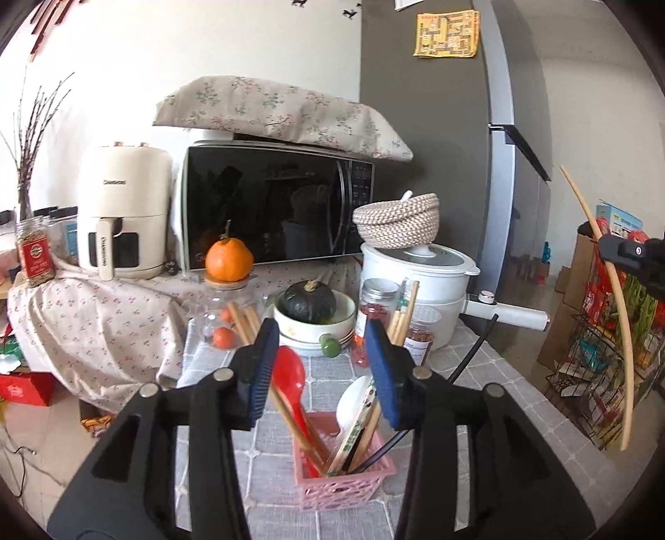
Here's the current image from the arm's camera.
- the microwave near x=274, y=208 vs the white spoon near x=353, y=399 nearer: the white spoon
- foreground pick, the red spoon near x=289, y=374 vs the air fryer near x=125, y=212: the red spoon
- real distance pixel x=288, y=165 to the pink basket near x=345, y=478: 52.2 cm
